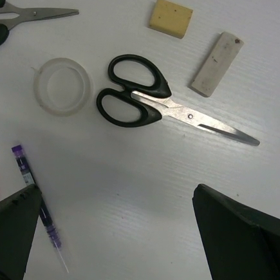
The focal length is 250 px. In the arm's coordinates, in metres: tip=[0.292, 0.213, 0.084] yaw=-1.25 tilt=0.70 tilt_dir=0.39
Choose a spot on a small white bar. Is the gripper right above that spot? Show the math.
Small white bar: pixel (217, 55)
Spot straight below the gripper: (123, 160)
Offset right in the image ~ 0.083 m
Offset up in the image ~ 0.092 m
Image right, in the arm's axes = (cos(yaw), sin(yaw)) = (cos(-1.25), sin(-1.25)) = (0.315, -0.949)
Image up, in the arm's axes = (-sin(yaw), cos(yaw)) = (0.949, 0.315)
Move = offset right * image right + offset up * image up = 0.083 * (0.315, -0.949) + 0.092 * (0.949, 0.315) = (0.113, -0.050) m
New position = tip + move = (0.292, 0.213) + (0.113, -0.050) = (0.405, 0.163) m
Distance to move = sqrt(0.113**2 + (-0.050)**2) = 0.124 m
Lined up (within 0.02 m)? 0.124 >= 0.02, so no
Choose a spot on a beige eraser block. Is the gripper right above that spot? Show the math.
Beige eraser block: pixel (171, 18)
Spot straight below the gripper: (123, 160)
Offset right in the image ~ 0.043 m
Offset up in the image ~ 0.123 m
Image right, in the arm's axes = (cos(yaw), sin(yaw)) = (cos(-1.25), sin(-1.25)) = (0.315, -0.949)
Image up, in the arm's axes = (-sin(yaw), cos(yaw)) = (0.949, 0.315)
Move = offset right * image right + offset up * image up = 0.043 * (0.315, -0.949) + 0.123 * (0.949, 0.315) = (0.130, -0.002) m
New position = tip + move = (0.292, 0.213) + (0.130, -0.002) = (0.422, 0.211) m
Distance to move = sqrt(0.130**2 + (-0.002)**2) = 0.130 m
Lined up (within 0.02 m)? 0.130 >= 0.02, so no
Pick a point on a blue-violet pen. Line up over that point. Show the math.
Blue-violet pen: pixel (45, 217)
Spot straight below the gripper: (123, 160)
Offset right in the image ~ -0.077 m
Offset up in the image ~ -0.058 m
Image right, in the arm's axes = (cos(yaw), sin(yaw)) = (cos(-1.25), sin(-1.25)) = (0.315, -0.949)
Image up, in the arm's axes = (-sin(yaw), cos(yaw)) = (0.949, 0.315)
Move = offset right * image right + offset up * image up = -0.077 * (0.315, -0.949) + (-0.058) * (0.949, 0.315) = (-0.079, 0.055) m
New position = tip + move = (0.292, 0.213) + (-0.079, 0.055) = (0.213, 0.268) m
Distance to move = sqrt((-0.079)**2 + 0.055**2) = 0.096 m
Lined up before moving (within 0.02 m)? 0.096 >= 0.02, so no
